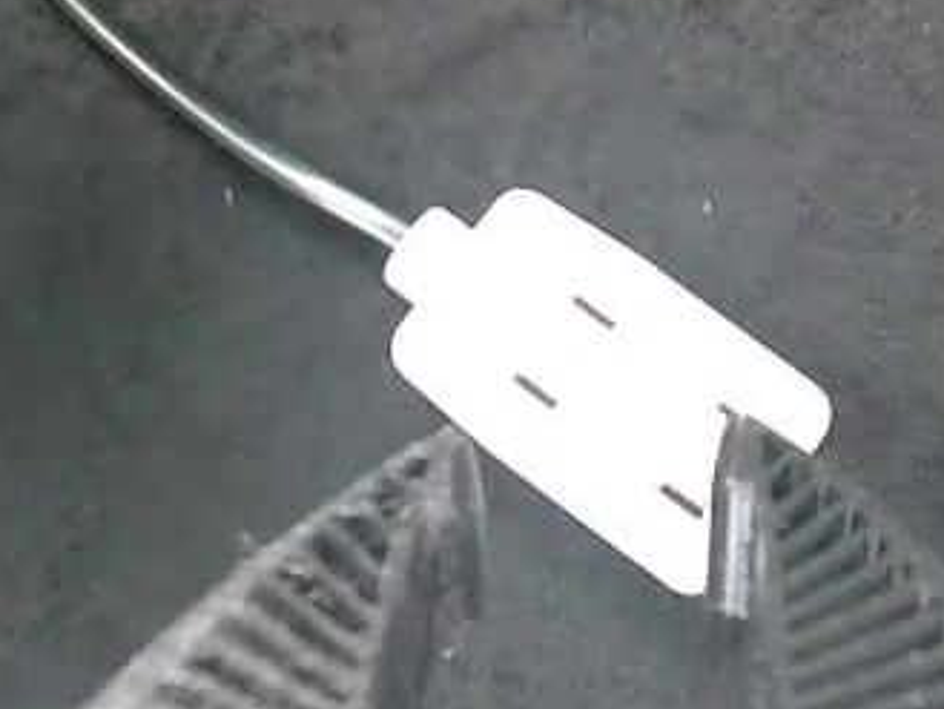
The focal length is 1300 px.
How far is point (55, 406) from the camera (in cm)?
17.3
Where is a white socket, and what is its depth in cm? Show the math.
Pixel: (586, 365)
Edge pixels: (514, 471), (662, 270)
Size in the image = sqrt((662 - 514)^2 + (471 - 270)^2) = 250 px
Actual size: about 3.2 cm
Depth = focal length * actual size / size in the image = 1300 * 3.2 / 250 = 16.6 cm
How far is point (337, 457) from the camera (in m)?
0.173
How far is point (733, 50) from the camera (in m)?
0.182
